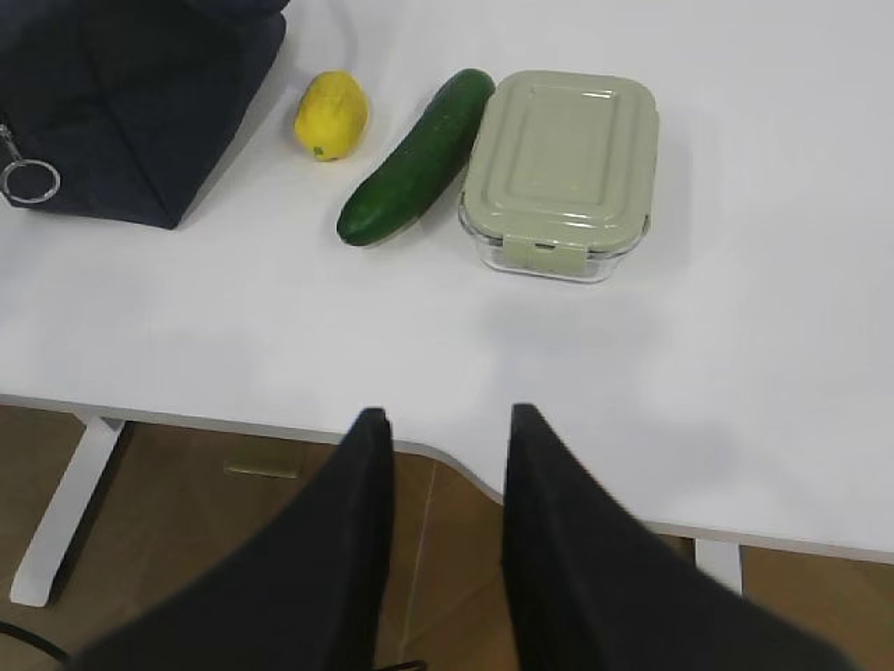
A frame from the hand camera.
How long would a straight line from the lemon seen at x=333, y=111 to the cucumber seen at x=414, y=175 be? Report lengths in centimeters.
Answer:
8.2 centimeters
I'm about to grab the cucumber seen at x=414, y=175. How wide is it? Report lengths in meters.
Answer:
0.040 meters
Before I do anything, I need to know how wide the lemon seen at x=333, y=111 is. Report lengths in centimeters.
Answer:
5.8 centimeters
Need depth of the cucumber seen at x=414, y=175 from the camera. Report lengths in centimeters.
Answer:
42.3 centimeters
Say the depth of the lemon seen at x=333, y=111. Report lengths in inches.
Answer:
18.0 inches
